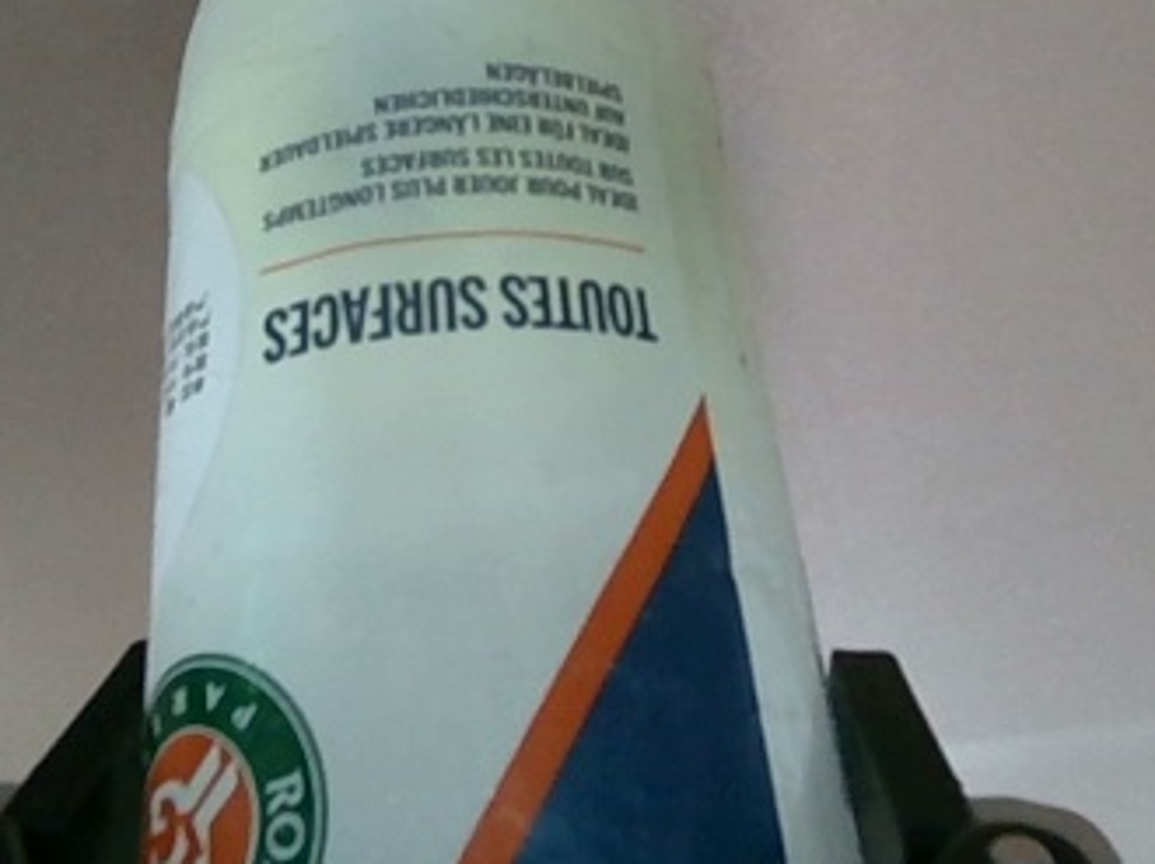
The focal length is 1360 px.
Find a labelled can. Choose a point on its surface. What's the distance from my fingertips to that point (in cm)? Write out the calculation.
Where the fingertips would meet: at (513, 748), depth ≈ 16.4 cm
Labelled can: at (498, 795), depth ≈ 10.9 cm
Ahead = object depth − fingertip depth = 10.9 − 16.4 = -5.5 cm
Right of the fingertips ≈ 0.2 cm
Down from the fingertips ≈ -1.7 cm
Straight-line distance = √(ahead² + right² + down²) = √((-5.5)² + 0.2² + (-1.7)²) = 5.8 cm
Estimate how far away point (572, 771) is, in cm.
11.0
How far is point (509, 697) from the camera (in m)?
0.11
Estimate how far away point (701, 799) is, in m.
0.11
